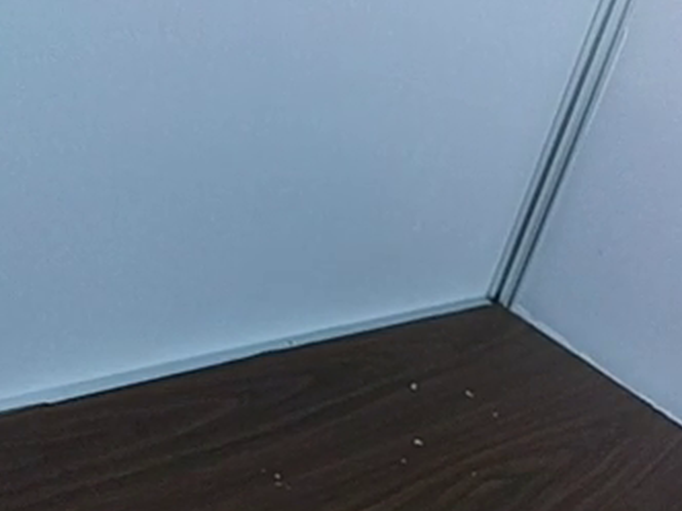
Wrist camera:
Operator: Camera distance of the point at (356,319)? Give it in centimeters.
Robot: The point at (356,319) sits about 75.8 cm away.
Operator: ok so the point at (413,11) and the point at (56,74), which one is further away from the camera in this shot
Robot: The point at (413,11), I'd say.
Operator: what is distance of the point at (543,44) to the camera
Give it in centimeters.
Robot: Maybe 75.6 cm.
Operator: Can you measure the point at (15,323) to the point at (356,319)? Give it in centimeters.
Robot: I get 38.3 cm.
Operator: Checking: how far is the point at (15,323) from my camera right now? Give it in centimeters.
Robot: Looks like 47.9 cm.
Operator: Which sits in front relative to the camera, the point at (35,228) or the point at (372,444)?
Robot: The point at (35,228), by the look of it.
